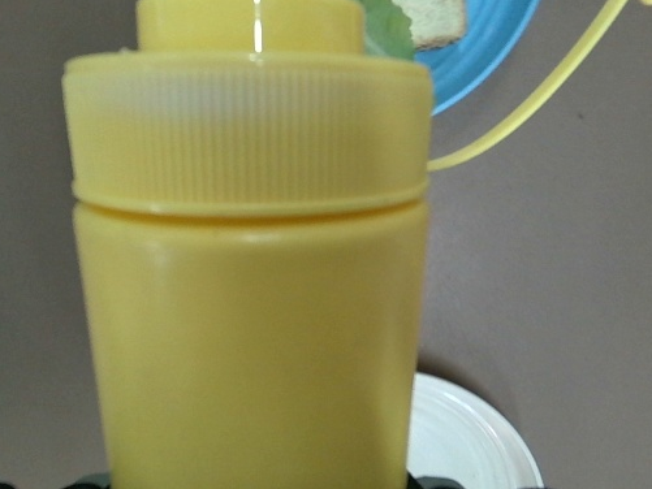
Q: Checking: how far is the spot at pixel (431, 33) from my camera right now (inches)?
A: 10.0 inches
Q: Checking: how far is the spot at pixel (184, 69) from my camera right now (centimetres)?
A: 6.2 centimetres
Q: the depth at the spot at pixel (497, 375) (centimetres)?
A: 30.1 centimetres
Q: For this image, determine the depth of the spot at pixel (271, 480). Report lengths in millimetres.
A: 78 millimetres
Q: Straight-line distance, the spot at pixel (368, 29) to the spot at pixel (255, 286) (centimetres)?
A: 21.1 centimetres
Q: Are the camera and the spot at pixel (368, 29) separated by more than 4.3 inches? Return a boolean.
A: true
